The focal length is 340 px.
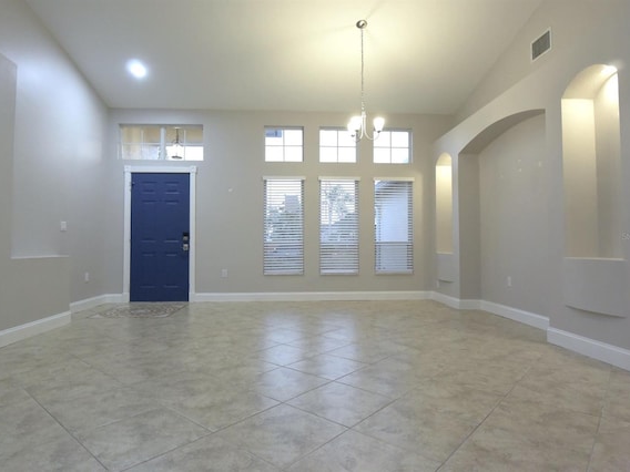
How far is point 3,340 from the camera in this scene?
332 cm

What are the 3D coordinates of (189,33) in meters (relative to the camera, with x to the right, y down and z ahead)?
(-1.71, -2.74, 4.58)

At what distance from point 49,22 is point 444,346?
6.12 metres

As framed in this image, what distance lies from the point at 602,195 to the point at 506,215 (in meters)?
1.48

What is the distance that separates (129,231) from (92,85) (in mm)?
2401

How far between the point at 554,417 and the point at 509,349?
1428 millimetres

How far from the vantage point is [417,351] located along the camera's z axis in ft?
10.4

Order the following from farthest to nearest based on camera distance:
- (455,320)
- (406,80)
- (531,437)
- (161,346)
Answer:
(406,80), (455,320), (161,346), (531,437)

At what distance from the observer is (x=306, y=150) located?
20.4 ft

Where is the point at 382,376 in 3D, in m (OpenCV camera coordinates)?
(0.50, 1.05, 2.56)

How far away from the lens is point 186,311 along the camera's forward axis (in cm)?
509

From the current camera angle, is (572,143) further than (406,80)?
No

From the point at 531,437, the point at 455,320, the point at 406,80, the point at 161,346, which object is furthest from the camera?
the point at 406,80

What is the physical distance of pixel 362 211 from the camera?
246 inches

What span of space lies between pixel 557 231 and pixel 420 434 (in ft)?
9.33

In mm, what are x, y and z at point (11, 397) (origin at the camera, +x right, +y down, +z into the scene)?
(-1968, 1046, 2170)

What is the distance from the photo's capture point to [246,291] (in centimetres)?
605

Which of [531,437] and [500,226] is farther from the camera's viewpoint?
[500,226]

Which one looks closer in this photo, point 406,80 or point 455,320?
point 455,320

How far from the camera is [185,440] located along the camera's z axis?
1.67 meters

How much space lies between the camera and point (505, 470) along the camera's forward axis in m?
1.48

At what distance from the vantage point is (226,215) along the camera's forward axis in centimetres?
605

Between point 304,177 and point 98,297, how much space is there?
13.2ft
